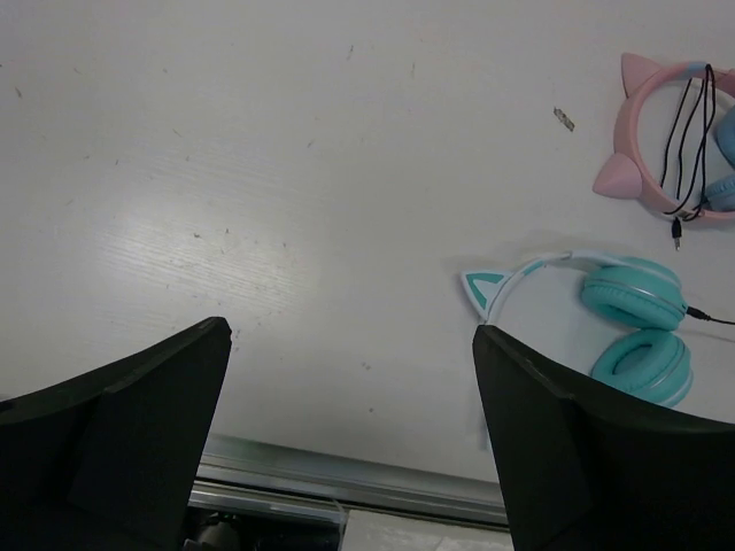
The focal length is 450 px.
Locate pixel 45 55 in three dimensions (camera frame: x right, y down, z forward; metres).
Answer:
(-0.269, -0.187, 0.373)

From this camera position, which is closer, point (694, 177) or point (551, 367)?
point (551, 367)

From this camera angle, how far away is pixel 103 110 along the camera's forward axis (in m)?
0.38

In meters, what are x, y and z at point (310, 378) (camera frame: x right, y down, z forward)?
(-0.051, 0.088, 0.405)

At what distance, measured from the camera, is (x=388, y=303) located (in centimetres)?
42.5

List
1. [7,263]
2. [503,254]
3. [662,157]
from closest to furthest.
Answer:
[7,263], [503,254], [662,157]

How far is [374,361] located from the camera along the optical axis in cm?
41.9

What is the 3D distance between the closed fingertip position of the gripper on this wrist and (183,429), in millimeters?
58

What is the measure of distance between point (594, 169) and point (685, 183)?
0.12 meters

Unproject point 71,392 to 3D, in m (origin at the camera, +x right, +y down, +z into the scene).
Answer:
(-0.056, 0.021, 0.085)

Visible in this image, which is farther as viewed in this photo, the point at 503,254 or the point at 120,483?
the point at 503,254

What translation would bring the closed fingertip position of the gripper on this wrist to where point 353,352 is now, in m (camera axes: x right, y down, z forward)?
(-0.007, 0.051, 0.265)

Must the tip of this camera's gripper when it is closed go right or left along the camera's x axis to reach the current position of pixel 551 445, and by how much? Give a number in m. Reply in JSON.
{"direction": "right", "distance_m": 0.041}

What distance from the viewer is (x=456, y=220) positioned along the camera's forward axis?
1.464 feet

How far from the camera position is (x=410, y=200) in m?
0.44

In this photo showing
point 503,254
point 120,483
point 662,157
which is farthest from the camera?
point 662,157

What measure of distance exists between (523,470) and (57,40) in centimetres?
47.2

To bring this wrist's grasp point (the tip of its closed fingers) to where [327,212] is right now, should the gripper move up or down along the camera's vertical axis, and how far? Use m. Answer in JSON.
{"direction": "up", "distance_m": 0.078}

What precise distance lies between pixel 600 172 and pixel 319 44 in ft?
1.06

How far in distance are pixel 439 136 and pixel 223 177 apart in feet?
0.69

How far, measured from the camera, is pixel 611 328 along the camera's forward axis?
476 mm

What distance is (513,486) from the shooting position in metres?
0.11

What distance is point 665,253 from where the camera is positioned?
1.637 ft

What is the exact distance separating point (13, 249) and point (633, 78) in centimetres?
63.0

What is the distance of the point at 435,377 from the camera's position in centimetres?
43.0

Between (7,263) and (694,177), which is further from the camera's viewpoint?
(694,177)

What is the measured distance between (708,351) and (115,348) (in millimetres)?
607
